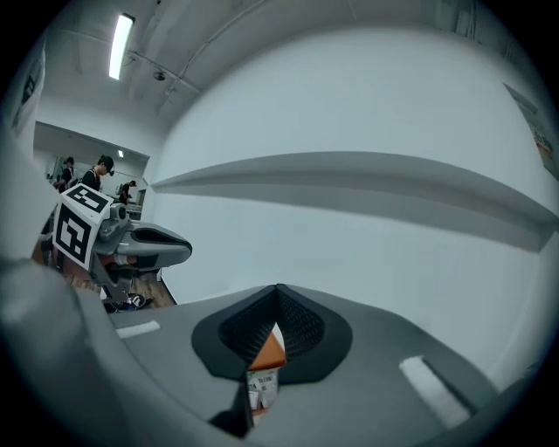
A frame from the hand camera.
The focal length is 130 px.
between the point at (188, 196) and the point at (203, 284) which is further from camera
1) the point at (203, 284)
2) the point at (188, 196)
2)
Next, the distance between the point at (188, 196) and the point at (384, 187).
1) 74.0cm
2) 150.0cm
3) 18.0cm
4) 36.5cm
2)
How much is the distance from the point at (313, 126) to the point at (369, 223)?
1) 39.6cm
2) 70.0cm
1)
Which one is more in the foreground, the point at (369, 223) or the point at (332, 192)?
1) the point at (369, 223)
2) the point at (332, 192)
1)
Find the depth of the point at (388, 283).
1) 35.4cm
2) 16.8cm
1)
